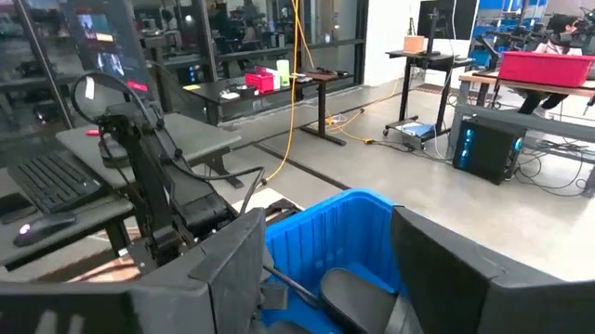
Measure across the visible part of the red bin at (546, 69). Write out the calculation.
True size: about 21.7 cm
Edge pixels: (545, 84), (547, 54)
Apparent size = sqrt((547 - 545)^2 + (84 - 54)^2) = 30 px
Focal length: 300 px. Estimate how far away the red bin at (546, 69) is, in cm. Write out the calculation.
Depth = focal length * true size / apparent size = 300 * 21.7 / 30 = 217.0 cm
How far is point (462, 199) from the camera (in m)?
2.505
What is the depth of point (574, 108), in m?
2.788
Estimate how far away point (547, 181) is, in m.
2.667
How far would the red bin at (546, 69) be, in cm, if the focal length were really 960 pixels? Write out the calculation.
Depth = focal length * true size / apparent size = 960 * 21.7 / 30 = 694.4 cm
